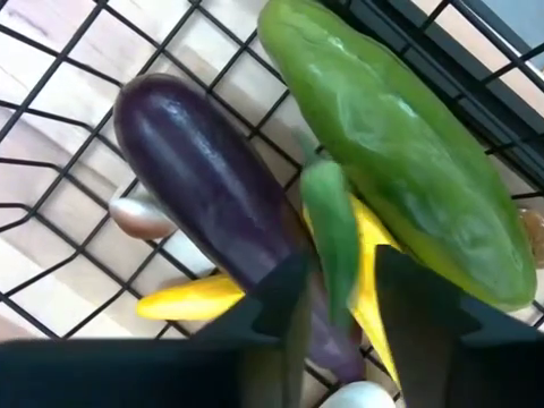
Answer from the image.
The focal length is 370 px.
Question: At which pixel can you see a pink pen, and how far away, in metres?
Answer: I can't spot any pink pen.

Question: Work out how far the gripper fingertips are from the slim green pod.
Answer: 0.033 metres in a straight line.

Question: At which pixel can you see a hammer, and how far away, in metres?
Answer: I can't see the hammer here.

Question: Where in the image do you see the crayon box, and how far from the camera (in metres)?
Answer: This photo doesn't show any crayon box.

